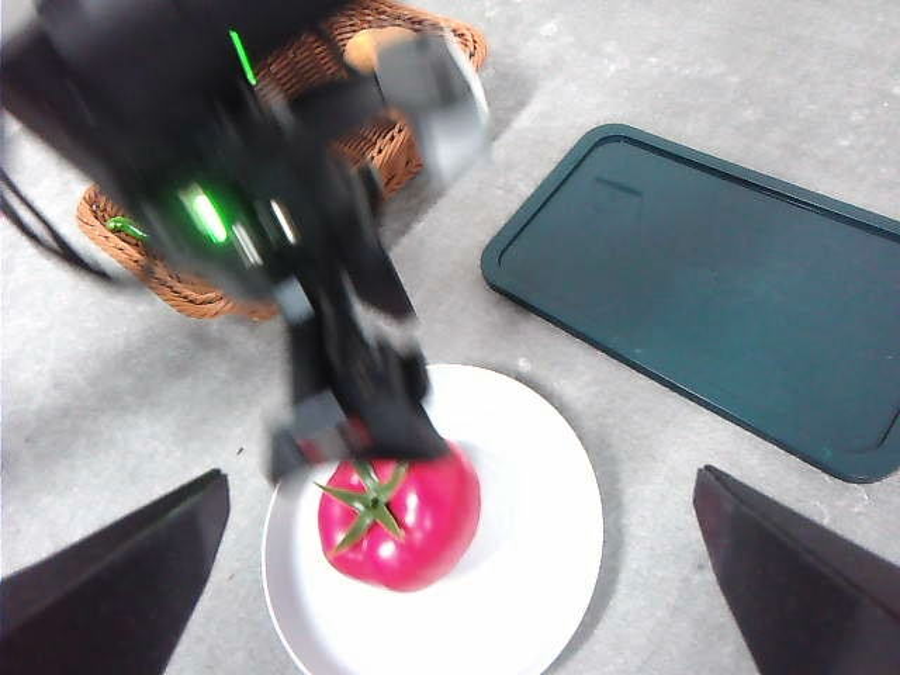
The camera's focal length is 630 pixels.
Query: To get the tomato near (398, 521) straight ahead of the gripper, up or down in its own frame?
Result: Down
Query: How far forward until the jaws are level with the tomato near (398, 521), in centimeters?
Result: Approx. 14.2 centimeters
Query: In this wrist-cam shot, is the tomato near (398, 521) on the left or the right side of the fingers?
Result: Left
